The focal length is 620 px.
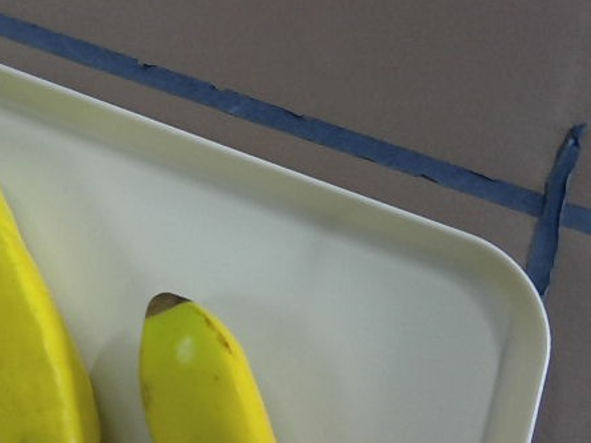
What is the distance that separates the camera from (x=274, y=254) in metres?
0.216

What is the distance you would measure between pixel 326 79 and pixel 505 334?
0.116m

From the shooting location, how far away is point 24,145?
0.223 meters

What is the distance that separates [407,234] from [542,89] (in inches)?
3.47

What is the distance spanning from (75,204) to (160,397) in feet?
0.279

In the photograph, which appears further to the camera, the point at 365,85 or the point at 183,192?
the point at 365,85

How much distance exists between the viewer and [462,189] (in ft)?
0.772

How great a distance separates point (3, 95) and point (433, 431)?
0.637 ft

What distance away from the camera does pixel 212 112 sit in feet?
0.779

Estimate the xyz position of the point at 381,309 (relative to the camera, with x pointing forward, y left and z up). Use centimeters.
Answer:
(21.2, -2.9, -3.0)

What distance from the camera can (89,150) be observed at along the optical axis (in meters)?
0.225

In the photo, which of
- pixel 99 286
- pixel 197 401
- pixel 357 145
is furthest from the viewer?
pixel 357 145

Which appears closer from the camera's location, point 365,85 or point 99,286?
point 99,286

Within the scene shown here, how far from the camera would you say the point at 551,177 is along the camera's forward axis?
0.241 meters

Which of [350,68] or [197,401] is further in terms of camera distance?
[350,68]

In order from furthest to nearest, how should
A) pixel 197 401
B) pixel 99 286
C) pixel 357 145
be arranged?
pixel 357 145
pixel 99 286
pixel 197 401

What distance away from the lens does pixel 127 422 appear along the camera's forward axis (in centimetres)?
19.2

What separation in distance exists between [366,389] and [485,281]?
5.6 centimetres

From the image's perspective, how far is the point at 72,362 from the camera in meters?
0.173

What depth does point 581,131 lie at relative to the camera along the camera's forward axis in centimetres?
24.9

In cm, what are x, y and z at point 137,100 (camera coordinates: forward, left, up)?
(23.6, 6.0, 4.6)

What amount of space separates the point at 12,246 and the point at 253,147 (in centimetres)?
9.4

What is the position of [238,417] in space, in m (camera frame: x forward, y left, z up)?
(0.163, 0.015, -0.053)
